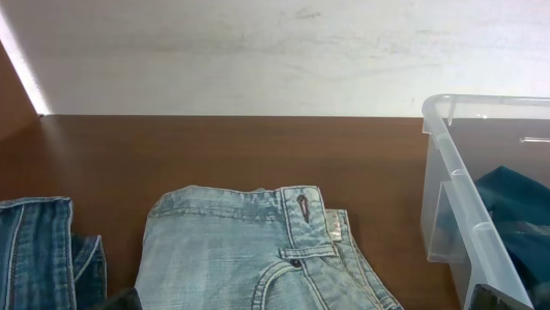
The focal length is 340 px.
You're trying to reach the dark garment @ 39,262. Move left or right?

Left

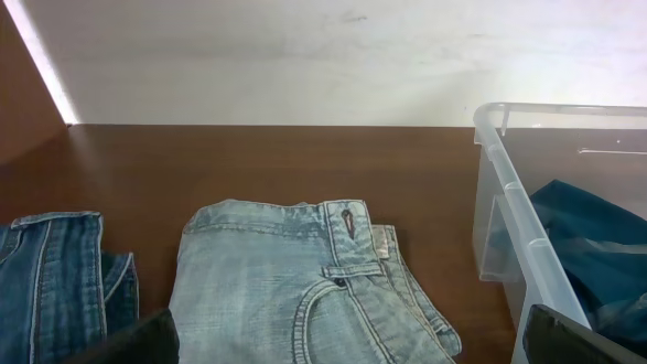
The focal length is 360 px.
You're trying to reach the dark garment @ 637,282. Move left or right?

Right

